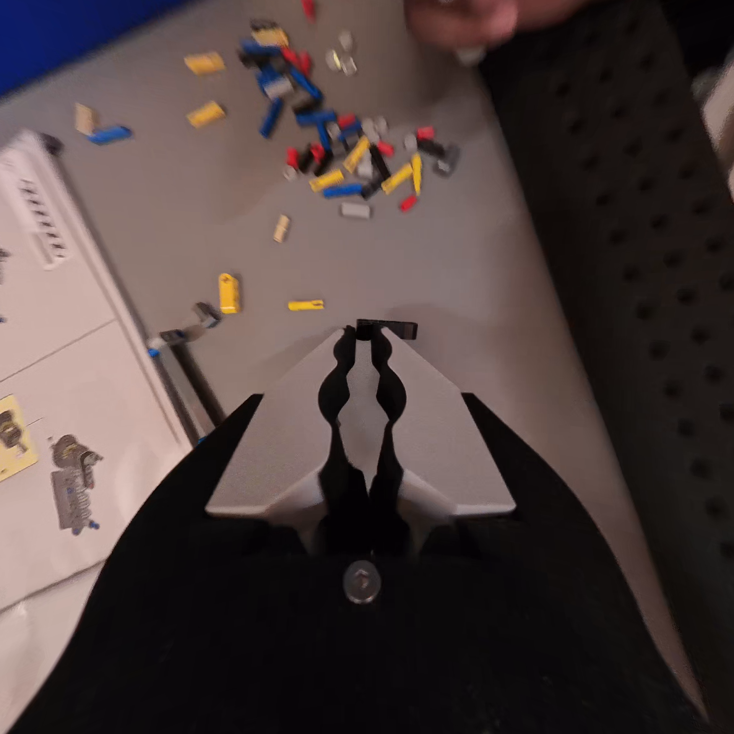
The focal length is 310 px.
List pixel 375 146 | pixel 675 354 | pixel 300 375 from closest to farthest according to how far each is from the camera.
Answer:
pixel 300 375 → pixel 675 354 → pixel 375 146

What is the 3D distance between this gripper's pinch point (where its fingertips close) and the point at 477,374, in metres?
0.08

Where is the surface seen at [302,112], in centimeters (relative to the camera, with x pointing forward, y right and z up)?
(19.2, -4.0, 15.9)

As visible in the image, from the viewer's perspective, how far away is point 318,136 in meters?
0.19

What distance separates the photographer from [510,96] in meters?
0.18

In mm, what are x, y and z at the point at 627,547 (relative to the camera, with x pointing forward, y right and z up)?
(180, 153, -106)

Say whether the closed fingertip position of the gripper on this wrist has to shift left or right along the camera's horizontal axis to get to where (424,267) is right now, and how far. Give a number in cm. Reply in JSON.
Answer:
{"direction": "right", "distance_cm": 3.6}

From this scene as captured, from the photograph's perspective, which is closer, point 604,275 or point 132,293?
point 604,275

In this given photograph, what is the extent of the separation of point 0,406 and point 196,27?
0.891 ft

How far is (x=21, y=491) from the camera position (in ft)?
0.62

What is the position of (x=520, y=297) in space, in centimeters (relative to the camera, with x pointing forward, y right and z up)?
(18.8, 9.3, 4.2)

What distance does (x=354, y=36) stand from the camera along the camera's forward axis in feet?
0.64

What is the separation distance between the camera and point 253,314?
0.635 feet

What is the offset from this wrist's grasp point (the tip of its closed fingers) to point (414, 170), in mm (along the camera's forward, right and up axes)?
(34, 29, 105)

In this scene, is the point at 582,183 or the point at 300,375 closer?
the point at 300,375

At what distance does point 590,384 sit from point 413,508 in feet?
0.56

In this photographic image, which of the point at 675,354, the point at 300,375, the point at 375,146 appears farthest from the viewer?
the point at 375,146

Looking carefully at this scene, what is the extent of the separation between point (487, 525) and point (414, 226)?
6.93 inches

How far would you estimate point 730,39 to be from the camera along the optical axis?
0.22m

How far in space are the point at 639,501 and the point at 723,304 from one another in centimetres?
11.5

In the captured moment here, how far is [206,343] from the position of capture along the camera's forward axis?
194mm

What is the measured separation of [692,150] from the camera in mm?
166

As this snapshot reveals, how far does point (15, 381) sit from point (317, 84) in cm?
26.8

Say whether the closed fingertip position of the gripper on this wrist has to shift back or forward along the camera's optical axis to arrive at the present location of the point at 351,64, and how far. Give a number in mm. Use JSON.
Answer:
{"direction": "forward", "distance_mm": 39}

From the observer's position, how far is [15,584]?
0.19 metres

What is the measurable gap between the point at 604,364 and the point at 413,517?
0.528 feet

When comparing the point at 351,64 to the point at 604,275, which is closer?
the point at 604,275
